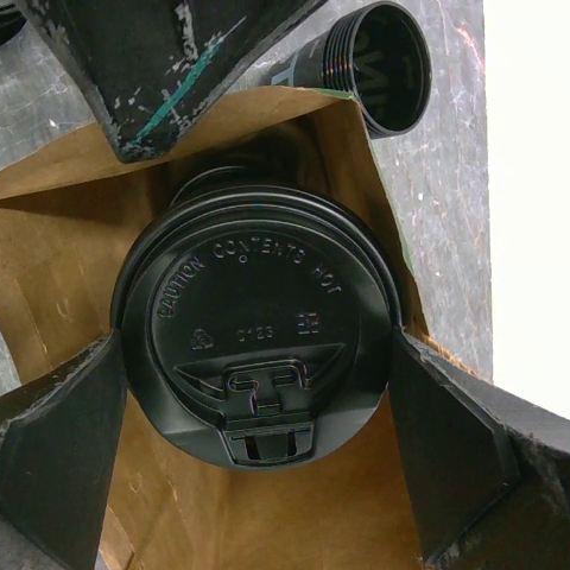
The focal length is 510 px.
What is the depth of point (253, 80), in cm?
42.4
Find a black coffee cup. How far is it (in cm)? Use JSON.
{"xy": [366, 59], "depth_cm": 38.9}
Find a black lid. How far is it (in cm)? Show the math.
Position in the image: (258, 305)
Edge pixels: (240, 185), (275, 466)
Size in the image = sqrt((275 - 240)^2 + (466 - 185)^2) = 283 px
Real size ≈ 8.3 cm
Depth = focal length * real size / size in the image = 510 * 8.3 / 283 = 15.0 cm
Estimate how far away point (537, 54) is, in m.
0.613
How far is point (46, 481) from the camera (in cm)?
8.9
